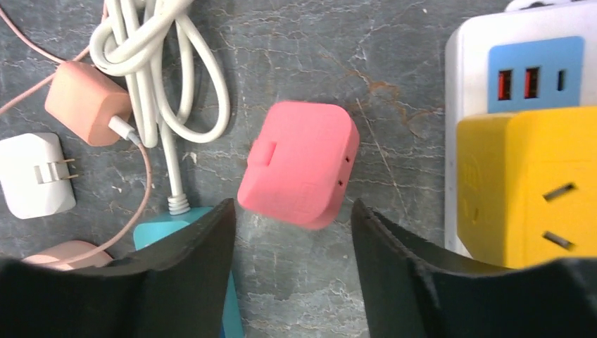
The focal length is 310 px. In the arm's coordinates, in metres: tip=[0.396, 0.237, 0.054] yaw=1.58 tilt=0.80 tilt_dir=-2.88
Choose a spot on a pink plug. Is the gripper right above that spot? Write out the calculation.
Pink plug: at (305, 146)
Where the gripper would land: (297, 201)
Gap right in the picture ≈ 0.002 m
Gap up in the picture ≈ 0.028 m
Picture right, in the arm's axes = (cos(yaw), sin(yaw)) = (cos(1.58), sin(1.58)) = (-0.009, 1.000)
Picture up, in the arm's axes = (-sin(yaw), cos(yaw)) = (-1.000, -0.009)
Move = gap right × picture right + gap up × picture up = 0.002 × (-0.009, 1.000) + 0.028 × (-1.000, -0.009) = (-0.028, 0.002) m
Goal = tip + move = (0.396, 0.237) + (-0.028, 0.002) = (0.368, 0.239) m
Length of the move = √((-0.028)² + 0.002²) = 0.028 m
Lined up (within 0.02 m)? 0.028 ≥ 0.02, so no
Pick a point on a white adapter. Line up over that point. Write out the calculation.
White adapter: at (34, 169)
Where the gripper would land: (297, 201)
Gap right in the picture ≈ -0.216 m
Gap up in the picture ≈ 0.007 m
Picture right, in the arm's axes = (cos(yaw), sin(yaw)) = (cos(1.58), sin(1.58)) = (-0.009, 1.000)
Picture up, in the arm's axes = (-sin(yaw), cos(yaw)) = (-1.000, -0.009)
Move = gap right × picture right + gap up × picture up = -0.216 × (-0.009, 1.000) + 0.007 × (-1.000, -0.009) = (-0.005, -0.216) m
Goal = tip + move = (0.396, 0.237) + (-0.005, -0.216) = (0.391, 0.021) m
Length of the move = √((-0.005)² + (-0.216)²) = 0.216 m
Lined up before moving (within 0.02 m)? 0.216 ≥ 0.02, so no
